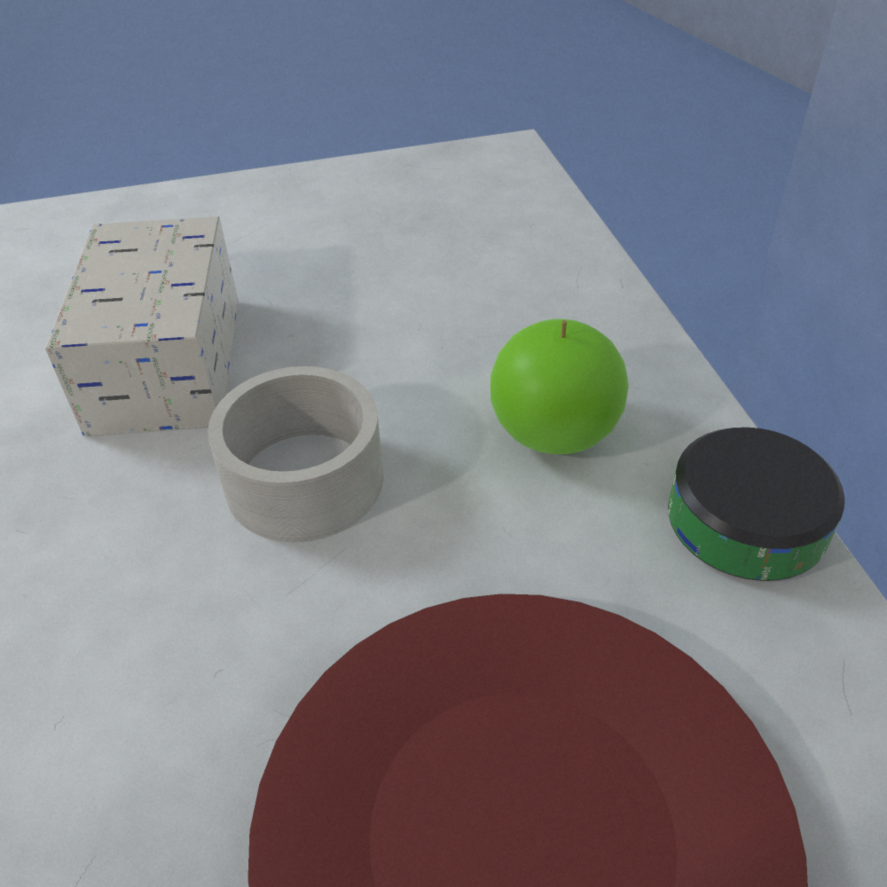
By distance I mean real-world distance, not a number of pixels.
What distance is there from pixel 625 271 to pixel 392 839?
44.0cm

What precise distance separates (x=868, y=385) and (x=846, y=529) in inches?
6.95

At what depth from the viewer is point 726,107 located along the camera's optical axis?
287.9 centimetres

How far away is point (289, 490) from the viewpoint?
449 mm

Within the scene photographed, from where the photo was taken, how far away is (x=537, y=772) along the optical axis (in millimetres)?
381

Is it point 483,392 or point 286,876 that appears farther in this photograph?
point 483,392

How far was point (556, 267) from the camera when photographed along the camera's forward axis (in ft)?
2.165

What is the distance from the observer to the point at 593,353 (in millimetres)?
478

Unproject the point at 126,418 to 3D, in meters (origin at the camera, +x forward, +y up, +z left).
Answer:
(0.533, 0.015, 0.192)

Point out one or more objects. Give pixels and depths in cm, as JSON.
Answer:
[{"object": "can", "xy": [755, 503], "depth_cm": 44.5}, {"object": "box", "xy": [146, 326], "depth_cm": 50.3}]

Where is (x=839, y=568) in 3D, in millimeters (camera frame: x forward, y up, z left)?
(459, -65, -206)

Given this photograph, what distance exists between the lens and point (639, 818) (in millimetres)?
366

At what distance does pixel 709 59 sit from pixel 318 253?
9.697ft

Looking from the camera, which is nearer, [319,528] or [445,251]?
[319,528]

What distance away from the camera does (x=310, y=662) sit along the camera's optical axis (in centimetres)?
42.6

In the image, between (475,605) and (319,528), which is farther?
(319,528)

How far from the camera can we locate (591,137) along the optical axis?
9.019 ft

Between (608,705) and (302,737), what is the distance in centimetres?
13.8
